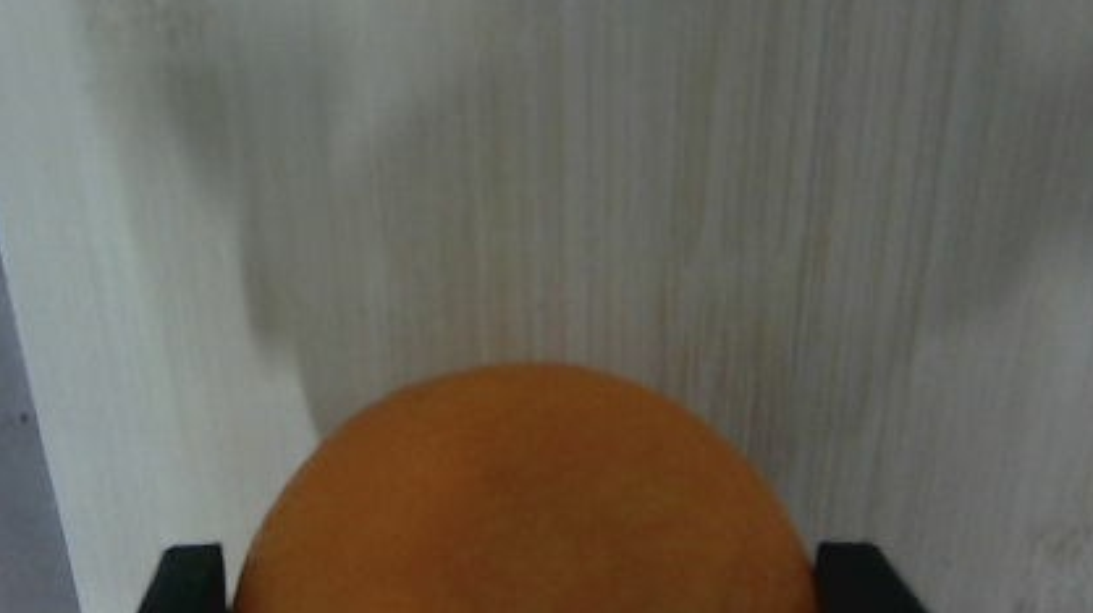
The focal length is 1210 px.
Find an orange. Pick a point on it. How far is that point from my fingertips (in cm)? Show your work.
Where the fingertips would meet: at (512, 596), depth ~ 16.0 cm
Orange: at (525, 577), depth ~ 11.9 cm
Ahead = object depth - fingertip depth = 11.9 - 16.0 = -4.1 cm
Right of the fingertips ~ -0.2 cm
Down from the fingertips ~ -1.7 cm
Distance = sqrt(ahead**2 + right**2 + down**2) = sqrt((-4.1)**2 + (-0.2)**2 + (-1.7)**2) = 4.4 cm
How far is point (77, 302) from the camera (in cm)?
16.6
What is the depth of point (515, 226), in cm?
16.3
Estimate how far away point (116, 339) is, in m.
0.17
